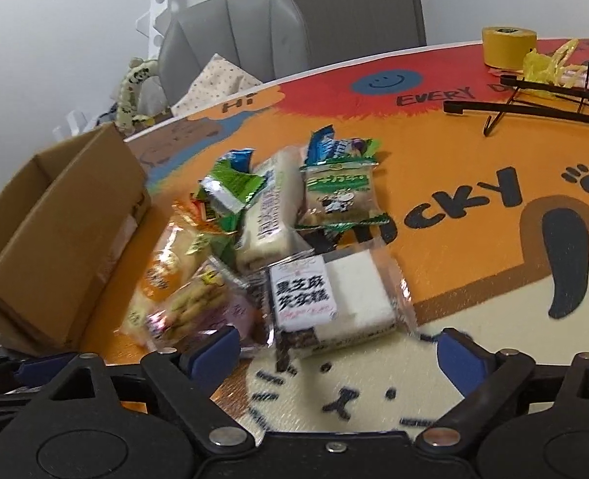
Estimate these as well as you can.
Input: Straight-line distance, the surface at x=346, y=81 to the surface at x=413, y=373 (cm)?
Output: 41.8cm
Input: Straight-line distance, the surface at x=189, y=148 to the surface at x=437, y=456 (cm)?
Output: 46.0cm
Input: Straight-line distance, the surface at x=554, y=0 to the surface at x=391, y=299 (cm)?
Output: 99.8cm
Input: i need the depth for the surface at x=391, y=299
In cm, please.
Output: It's 18.1cm away.
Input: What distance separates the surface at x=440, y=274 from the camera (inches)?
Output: Close to 8.1in.
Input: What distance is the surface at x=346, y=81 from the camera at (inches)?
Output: 18.5in from the camera.
